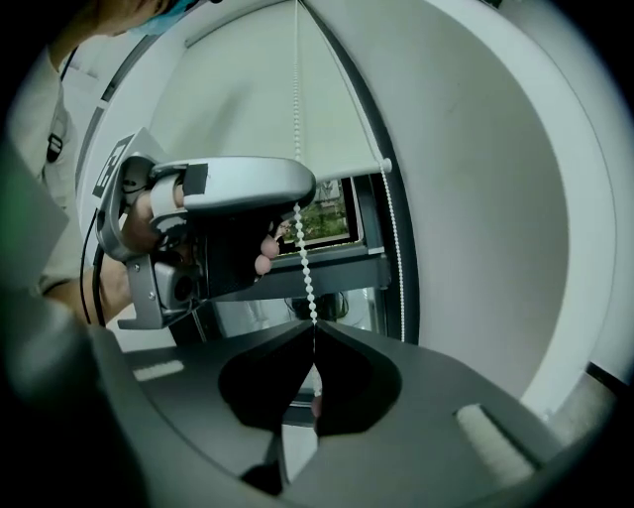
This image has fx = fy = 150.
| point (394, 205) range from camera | 9.6 inches |
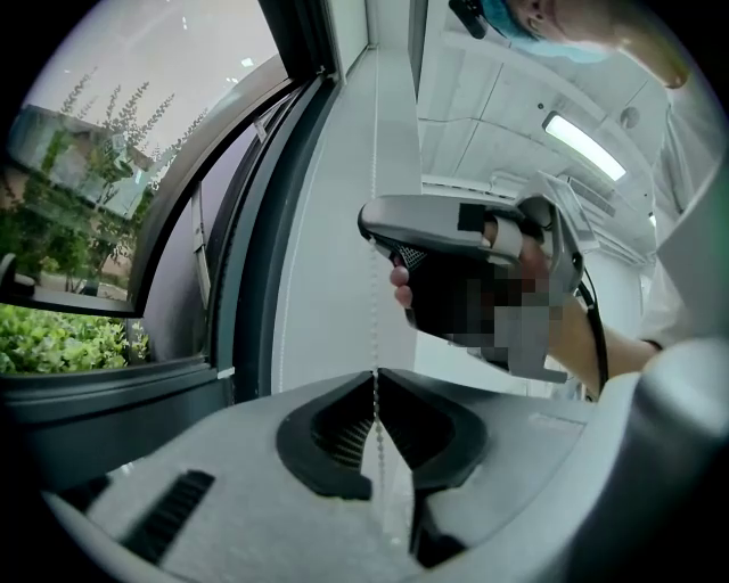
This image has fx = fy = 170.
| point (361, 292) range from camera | 10.3 inches |
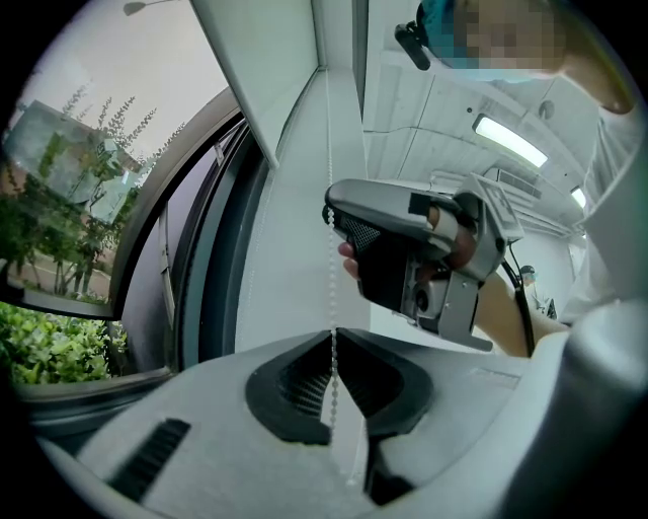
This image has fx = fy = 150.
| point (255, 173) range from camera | 11.3 inches |
